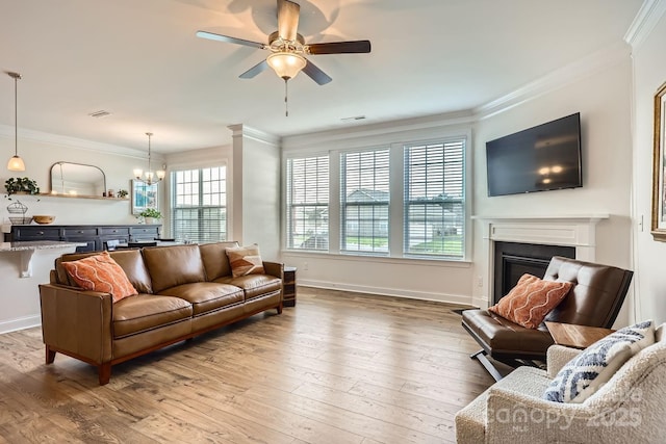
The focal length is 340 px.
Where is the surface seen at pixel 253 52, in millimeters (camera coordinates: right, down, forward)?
(-719, -1531, 3074)

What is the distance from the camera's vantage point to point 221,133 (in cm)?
605

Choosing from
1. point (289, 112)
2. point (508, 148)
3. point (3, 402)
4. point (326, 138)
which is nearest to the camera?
point (3, 402)

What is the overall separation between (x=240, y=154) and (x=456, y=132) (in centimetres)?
331

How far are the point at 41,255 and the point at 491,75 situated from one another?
5.28 metres

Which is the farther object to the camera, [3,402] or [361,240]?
[361,240]

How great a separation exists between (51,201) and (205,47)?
508 centimetres

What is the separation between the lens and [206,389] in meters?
2.43

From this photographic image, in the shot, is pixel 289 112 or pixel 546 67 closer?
pixel 546 67

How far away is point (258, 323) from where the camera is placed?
3971 mm

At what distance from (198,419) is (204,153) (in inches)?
244

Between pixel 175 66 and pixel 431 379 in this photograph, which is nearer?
pixel 431 379

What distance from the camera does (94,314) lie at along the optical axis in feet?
8.17

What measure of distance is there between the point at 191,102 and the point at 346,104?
78.6 inches

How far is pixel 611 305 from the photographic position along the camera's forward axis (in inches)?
86.0

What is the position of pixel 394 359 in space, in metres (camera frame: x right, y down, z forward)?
(0.54, 1.19, 2.95)

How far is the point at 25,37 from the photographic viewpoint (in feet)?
9.14

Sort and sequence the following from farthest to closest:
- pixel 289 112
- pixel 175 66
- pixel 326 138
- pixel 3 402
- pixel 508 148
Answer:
pixel 326 138 > pixel 289 112 > pixel 508 148 > pixel 175 66 > pixel 3 402

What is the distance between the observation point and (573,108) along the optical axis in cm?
341

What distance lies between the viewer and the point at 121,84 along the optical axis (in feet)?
12.5

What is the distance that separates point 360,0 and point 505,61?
5.67 ft

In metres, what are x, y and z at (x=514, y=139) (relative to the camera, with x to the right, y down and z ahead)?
(2.11, -0.96, 3.96)

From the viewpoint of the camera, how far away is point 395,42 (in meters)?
2.89
